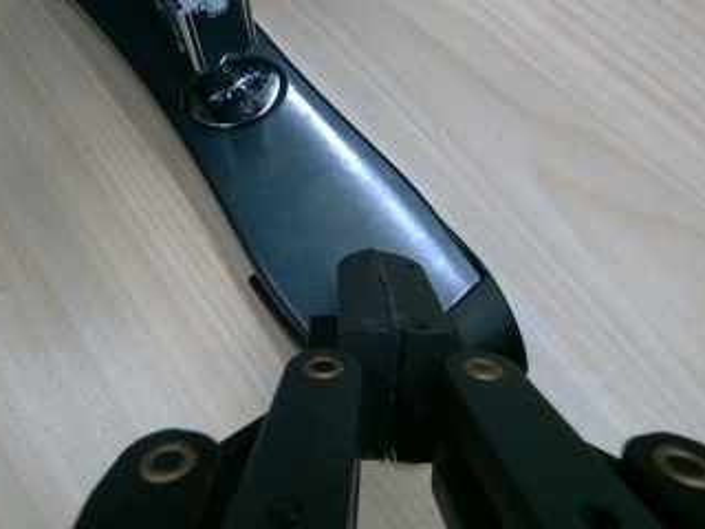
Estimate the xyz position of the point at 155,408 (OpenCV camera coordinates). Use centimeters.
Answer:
(-4.9, 3.6, 11.6)

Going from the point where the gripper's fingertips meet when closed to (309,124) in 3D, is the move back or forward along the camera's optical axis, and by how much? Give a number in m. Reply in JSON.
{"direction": "forward", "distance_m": 0.021}

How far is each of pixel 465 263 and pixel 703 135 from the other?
0.354 ft

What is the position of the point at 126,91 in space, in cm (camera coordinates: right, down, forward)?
(-7.2, -5.5, 14.8)

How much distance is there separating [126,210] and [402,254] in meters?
0.083

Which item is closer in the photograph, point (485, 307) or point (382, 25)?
point (485, 307)

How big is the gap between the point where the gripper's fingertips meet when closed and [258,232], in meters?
0.035

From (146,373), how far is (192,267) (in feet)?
0.098

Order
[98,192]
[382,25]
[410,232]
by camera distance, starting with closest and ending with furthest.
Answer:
[410,232]
[98,192]
[382,25]

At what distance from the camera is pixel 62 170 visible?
13.8 cm

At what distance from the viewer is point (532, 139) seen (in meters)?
0.150

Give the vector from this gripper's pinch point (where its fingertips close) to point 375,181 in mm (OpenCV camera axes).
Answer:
(1, -29, 8)

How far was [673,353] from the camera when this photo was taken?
12.8 centimetres

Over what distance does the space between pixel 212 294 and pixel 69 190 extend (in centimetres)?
5.5

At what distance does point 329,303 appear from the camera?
0.324 ft

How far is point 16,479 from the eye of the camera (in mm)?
109

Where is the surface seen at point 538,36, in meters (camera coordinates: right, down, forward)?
(0.063, -0.077, 0.164)

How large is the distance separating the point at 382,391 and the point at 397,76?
11.2 centimetres

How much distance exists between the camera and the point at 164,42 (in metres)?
0.142

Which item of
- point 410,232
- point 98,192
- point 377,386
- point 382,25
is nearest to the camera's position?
point 377,386

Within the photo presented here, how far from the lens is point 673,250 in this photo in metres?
0.139

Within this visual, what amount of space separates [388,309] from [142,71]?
11.3 centimetres

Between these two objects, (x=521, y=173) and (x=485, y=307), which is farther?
(x=521, y=173)

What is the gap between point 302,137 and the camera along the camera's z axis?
0.132 meters

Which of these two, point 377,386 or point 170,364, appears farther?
point 170,364

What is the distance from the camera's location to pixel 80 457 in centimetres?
11.2

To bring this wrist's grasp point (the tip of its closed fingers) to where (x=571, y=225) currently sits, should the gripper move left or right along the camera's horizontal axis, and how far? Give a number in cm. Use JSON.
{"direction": "right", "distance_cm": 5.9}
